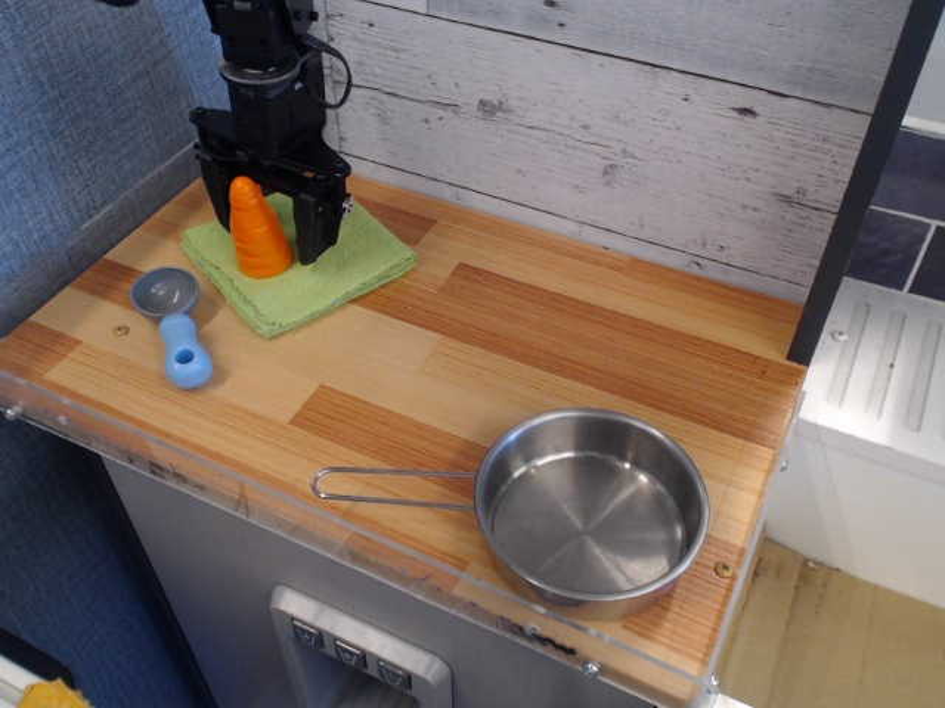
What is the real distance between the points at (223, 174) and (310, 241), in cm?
6.3
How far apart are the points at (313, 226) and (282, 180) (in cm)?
3.1
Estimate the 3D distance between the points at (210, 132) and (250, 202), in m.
0.056
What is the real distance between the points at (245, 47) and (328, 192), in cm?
8.4
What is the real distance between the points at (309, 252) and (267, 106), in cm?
8.6
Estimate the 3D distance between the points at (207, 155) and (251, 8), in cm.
10.2
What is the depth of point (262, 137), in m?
0.463
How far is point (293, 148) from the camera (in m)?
0.476
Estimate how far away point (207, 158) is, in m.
0.492
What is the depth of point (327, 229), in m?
0.510
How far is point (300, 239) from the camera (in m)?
0.496
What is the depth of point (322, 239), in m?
0.510
